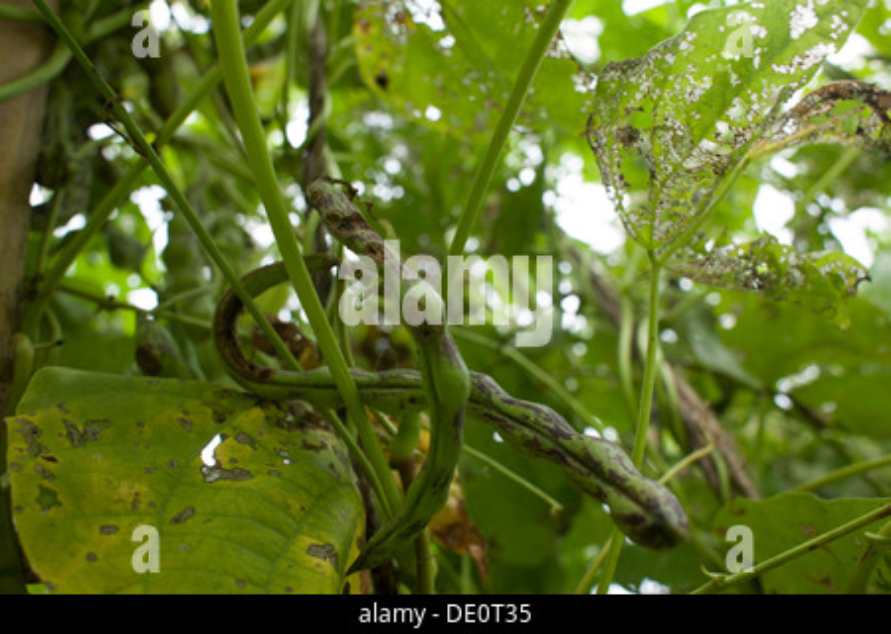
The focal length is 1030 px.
In this image, the depth of the twisted bean pod seen at 448,413 is roughly 24.1 cm.
Looking at the green leaf seen at 171,488 and the spot at 670,201, the camera sits closer to the green leaf seen at 171,488.
Along the camera's viewing axis, the spot at 181,537 is 24.8 cm out.
From where the picture was taken, the spot at 236,456 is about 28.2 cm away.
Along the camera's viewing axis, the spot at 238,456 is 28.3 cm out.
